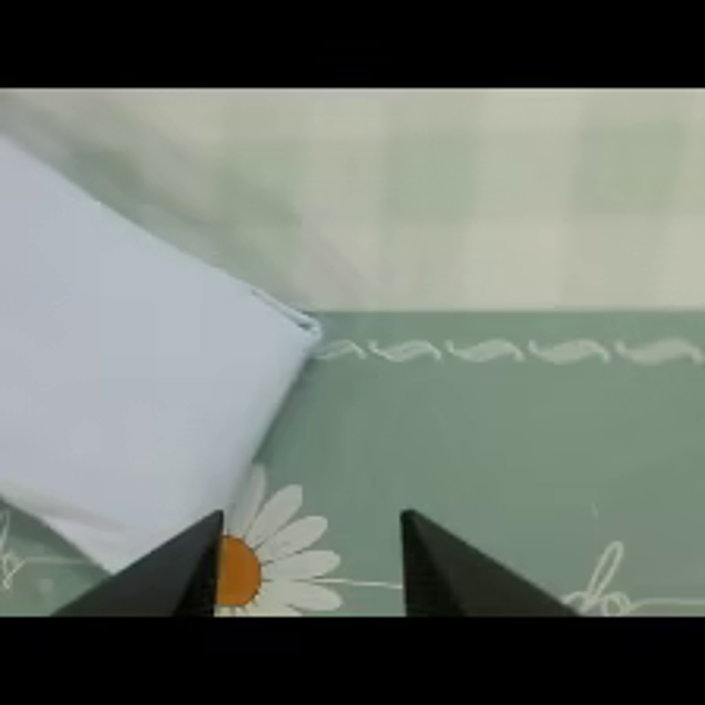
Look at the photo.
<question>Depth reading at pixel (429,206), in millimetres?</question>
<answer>321mm</answer>
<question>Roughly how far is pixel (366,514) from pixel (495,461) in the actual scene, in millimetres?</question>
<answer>68mm</answer>
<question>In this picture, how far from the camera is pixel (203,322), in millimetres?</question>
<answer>352mm</answer>
